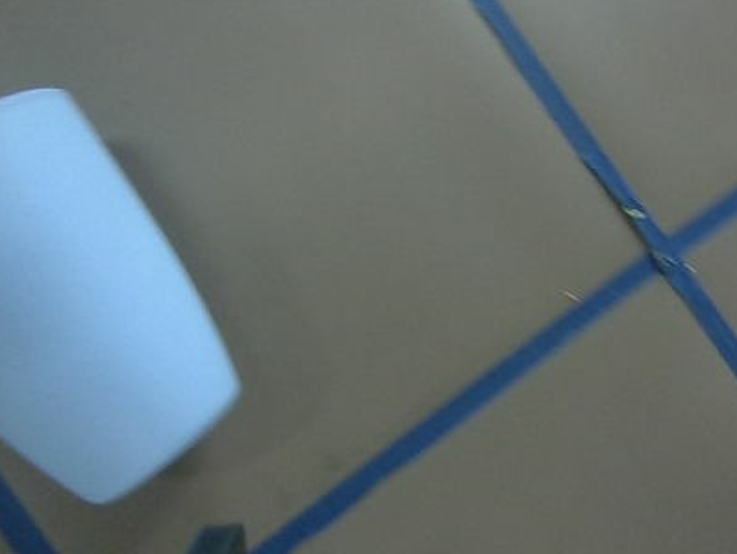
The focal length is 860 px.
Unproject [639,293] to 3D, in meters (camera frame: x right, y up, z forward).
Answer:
(0.105, -0.007, 0.328)

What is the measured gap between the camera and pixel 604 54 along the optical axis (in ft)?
1.101

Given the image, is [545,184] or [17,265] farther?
[545,184]

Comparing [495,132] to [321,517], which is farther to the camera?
[495,132]

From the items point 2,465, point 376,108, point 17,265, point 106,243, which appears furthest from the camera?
point 376,108

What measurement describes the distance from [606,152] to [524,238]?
0.161 ft

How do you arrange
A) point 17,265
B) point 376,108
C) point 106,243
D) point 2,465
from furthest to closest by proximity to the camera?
1. point 376,108
2. point 2,465
3. point 106,243
4. point 17,265

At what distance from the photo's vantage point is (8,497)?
292mm

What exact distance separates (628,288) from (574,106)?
0.244ft

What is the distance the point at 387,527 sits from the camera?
307mm

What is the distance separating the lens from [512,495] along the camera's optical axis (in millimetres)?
314

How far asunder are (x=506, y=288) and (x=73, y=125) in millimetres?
160

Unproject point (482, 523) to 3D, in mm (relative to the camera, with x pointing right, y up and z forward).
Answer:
(41, -88, 311)

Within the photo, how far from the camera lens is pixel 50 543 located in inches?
11.51

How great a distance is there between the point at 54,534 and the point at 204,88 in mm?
159

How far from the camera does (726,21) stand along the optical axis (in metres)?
0.344

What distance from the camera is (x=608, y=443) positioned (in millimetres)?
321

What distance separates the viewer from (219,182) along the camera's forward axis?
1.019ft

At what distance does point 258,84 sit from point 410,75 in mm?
57

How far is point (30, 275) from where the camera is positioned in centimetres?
23.4

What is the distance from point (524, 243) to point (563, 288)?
2.3cm

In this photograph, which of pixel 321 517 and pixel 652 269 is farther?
pixel 652 269

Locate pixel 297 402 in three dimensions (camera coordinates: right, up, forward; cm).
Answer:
(-2.5, -4.4, 30.7)
